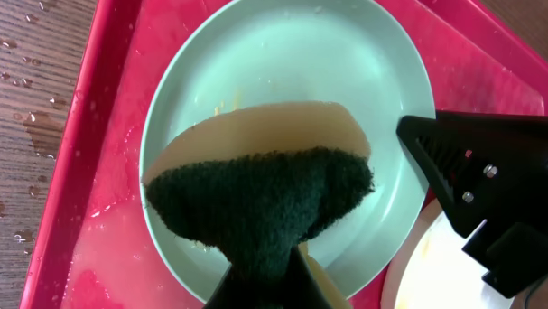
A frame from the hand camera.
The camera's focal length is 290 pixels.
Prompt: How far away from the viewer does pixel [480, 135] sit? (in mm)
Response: 151

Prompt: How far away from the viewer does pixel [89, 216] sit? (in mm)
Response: 133

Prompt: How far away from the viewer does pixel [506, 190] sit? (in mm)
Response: 144

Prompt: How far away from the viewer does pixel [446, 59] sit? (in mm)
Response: 218

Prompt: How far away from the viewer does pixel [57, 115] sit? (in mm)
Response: 123

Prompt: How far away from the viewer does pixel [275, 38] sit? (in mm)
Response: 153

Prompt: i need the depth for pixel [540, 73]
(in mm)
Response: 261

